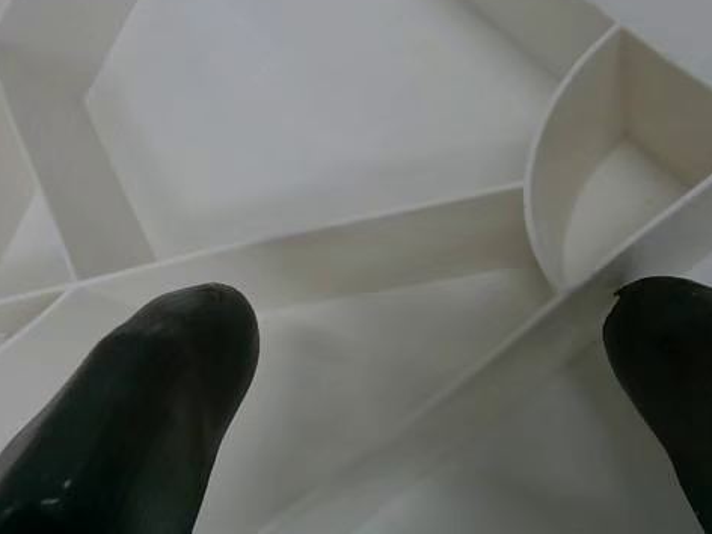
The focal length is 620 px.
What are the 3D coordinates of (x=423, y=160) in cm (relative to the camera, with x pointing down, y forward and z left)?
(-2.4, 14.0, -1.5)

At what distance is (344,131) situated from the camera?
155 millimetres

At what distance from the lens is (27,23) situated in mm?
199

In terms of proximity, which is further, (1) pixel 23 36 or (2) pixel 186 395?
(1) pixel 23 36

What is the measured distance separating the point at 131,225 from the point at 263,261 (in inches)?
2.22

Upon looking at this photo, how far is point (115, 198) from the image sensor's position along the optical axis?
0.573 feet

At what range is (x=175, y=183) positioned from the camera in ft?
0.58

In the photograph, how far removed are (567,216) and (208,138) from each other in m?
0.11

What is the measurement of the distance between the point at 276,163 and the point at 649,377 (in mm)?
107

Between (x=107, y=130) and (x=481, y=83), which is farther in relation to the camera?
(x=107, y=130)

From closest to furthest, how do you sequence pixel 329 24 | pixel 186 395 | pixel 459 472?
pixel 186 395 → pixel 459 472 → pixel 329 24

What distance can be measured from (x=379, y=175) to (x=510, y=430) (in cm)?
6.5

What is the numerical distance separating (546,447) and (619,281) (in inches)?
1.22

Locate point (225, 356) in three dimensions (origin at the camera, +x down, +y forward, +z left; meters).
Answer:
(0.013, 0.087, 0.018)

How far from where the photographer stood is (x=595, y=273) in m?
0.10

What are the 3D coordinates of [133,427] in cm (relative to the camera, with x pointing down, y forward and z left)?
(1.6, 6.3, 2.2)

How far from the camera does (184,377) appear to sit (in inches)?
2.86

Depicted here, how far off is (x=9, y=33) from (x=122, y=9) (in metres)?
0.04

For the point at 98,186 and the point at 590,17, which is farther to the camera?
the point at 98,186

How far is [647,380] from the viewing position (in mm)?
84

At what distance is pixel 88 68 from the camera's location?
8.33 inches

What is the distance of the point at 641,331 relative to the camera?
0.278ft

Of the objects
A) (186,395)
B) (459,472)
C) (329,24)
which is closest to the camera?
(186,395)
